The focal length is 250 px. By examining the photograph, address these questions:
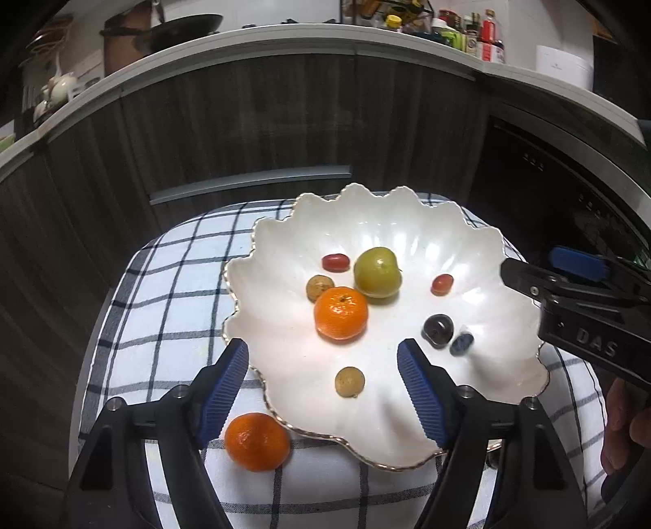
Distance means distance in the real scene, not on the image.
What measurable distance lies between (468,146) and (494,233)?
57.4cm

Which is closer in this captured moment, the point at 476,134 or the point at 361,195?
the point at 361,195

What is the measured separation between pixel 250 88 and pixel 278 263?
478 mm

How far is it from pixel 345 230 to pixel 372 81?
18.15 inches

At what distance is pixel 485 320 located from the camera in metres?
0.210

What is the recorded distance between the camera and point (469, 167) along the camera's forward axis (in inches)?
25.02

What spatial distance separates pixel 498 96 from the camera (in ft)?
1.358

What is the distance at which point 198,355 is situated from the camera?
0.202m

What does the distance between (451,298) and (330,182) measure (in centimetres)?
50.8

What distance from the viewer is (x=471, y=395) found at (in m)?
0.066

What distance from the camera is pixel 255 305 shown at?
0.196 meters

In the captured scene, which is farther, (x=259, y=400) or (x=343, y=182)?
(x=343, y=182)

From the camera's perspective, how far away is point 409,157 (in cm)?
62.2

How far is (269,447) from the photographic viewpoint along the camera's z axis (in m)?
0.130

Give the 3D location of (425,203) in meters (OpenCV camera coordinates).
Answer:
(0.175, -0.125, 0.386)

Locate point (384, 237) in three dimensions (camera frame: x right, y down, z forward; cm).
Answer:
(7.4, -4.7, 28.8)

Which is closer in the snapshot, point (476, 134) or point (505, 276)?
point (505, 276)

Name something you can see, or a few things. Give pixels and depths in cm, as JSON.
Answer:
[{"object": "scalloped bowl", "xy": [285, 244], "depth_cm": 24.9}]
